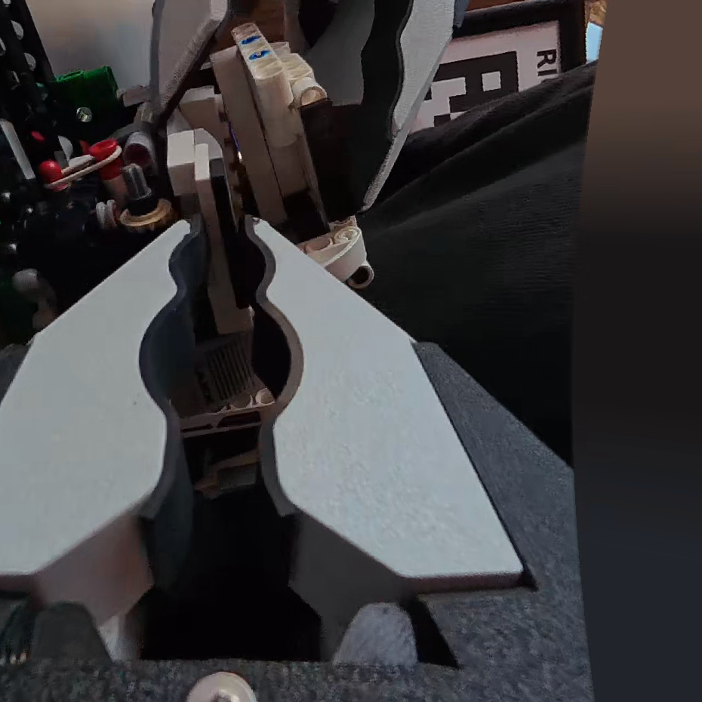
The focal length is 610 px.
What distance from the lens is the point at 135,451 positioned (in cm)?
7.5

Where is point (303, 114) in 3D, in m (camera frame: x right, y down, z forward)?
(-0.012, -0.058, 0.143)

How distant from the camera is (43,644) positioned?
0.056 m

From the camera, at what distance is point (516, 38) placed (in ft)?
2.273

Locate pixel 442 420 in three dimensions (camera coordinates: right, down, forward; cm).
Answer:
(1.1, 0.9, 8.9)

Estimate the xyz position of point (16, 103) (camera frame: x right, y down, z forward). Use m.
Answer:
(-0.087, -0.065, 0.140)

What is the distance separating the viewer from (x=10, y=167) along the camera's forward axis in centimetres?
12.0

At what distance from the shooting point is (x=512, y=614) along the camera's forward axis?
6.8cm

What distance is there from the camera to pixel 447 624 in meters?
0.066

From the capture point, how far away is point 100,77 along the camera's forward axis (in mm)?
166

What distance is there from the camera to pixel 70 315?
94 millimetres

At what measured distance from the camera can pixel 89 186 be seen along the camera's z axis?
135 mm
